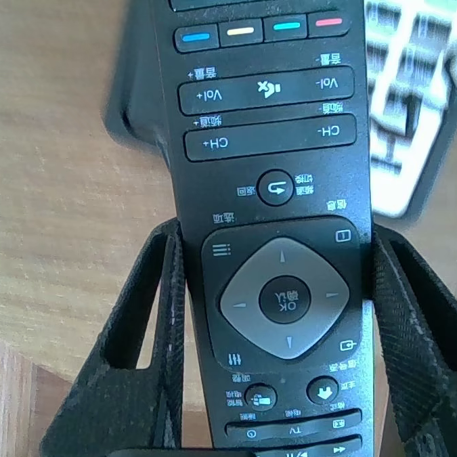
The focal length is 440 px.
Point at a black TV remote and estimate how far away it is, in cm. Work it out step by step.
Position in the image: (263, 72)
Edges: (184, 246), (370, 238)
Span in pixels = √((370 − 184)² + (246 − 238)²) = 186 px
Real span ≈ 4.7 cm
Distance from the camera = focal length × real span / span in pixels = 440 × 4.7 / 186 = 11.1 cm
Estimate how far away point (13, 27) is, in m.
0.244
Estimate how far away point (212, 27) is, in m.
0.102
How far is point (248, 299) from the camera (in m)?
0.113
